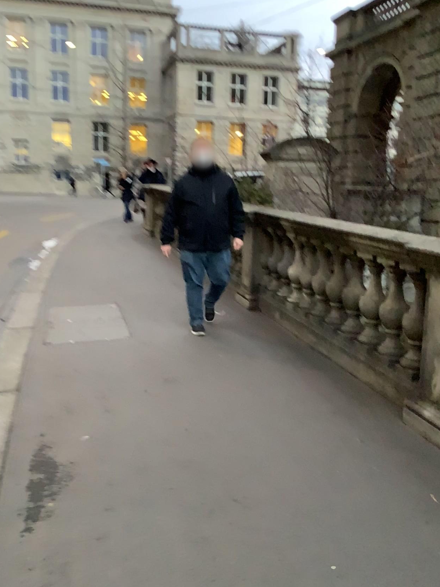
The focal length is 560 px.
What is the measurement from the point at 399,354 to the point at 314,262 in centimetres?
132

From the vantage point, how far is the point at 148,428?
319cm

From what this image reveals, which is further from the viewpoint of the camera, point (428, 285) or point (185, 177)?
point (185, 177)

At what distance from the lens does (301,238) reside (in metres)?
4.90

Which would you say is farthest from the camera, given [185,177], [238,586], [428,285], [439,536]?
[185,177]

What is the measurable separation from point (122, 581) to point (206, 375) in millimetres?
2051

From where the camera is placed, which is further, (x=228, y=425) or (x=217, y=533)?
(x=228, y=425)

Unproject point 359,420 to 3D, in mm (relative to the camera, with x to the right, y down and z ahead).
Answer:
(828, 749, 3315)

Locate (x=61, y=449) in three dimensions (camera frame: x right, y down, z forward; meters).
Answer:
(-0.83, 0.82, 2.95)

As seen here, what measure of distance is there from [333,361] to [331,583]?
2.37m

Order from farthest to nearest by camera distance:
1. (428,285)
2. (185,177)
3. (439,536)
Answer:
(185,177), (428,285), (439,536)

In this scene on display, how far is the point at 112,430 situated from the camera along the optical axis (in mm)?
3159

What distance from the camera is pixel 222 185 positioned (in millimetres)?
4913

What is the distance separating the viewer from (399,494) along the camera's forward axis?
256cm

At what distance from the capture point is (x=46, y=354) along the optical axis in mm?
4475

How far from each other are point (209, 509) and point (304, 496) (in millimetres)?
439

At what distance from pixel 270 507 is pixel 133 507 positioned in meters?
0.60

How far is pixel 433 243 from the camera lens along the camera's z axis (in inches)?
117

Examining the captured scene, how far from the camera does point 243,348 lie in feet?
15.3

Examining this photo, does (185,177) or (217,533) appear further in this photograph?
(185,177)

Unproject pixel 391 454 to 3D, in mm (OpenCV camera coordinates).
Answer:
(889, 833, 2904)

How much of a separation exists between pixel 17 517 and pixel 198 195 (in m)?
3.10

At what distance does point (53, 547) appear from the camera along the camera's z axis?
2.22 metres
